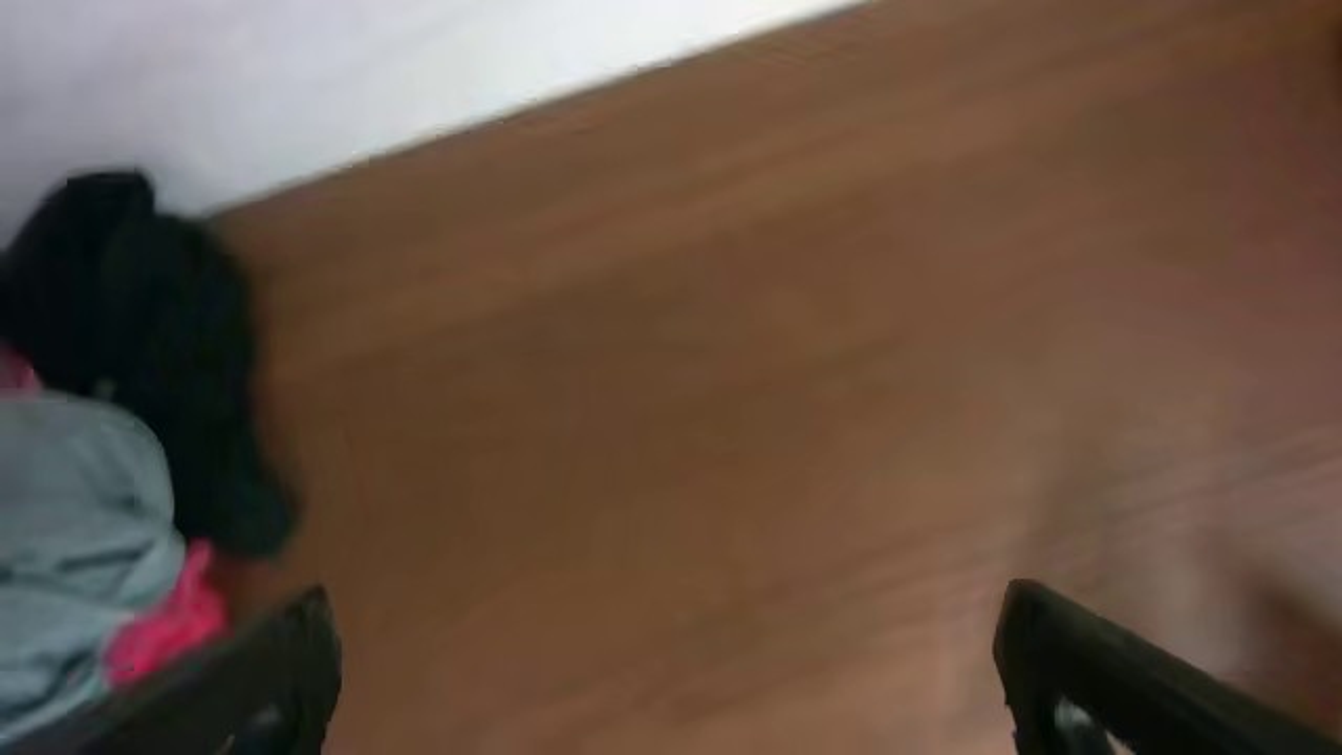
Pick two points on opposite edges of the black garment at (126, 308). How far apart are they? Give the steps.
Real size ≈ 20.5 cm
Edge pixels: (37, 212), (261, 454)
Size in the image = √((261 - 37)² + (454 - 212)²) = 330 px
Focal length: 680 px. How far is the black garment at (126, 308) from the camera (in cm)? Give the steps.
Depth = focal length · real size / size in the image = 680 · 20.5 / 330 = 42.2 cm
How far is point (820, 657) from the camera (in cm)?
37.4
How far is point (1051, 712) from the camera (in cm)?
8.3
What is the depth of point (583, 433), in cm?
42.0
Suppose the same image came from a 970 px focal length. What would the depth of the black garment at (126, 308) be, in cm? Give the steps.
Depth = focal length · real size / size in the image = 970 · 20.5 / 330 = 60.3 cm
